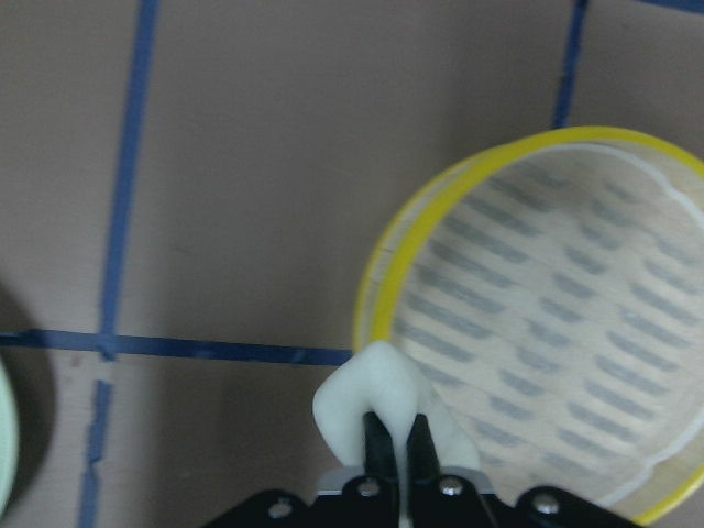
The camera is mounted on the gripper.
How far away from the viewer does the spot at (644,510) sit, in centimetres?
29.4
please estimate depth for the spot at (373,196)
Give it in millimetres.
300
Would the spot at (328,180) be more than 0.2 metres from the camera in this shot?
yes
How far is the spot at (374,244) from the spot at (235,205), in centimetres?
8.3
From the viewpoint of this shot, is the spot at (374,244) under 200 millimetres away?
no
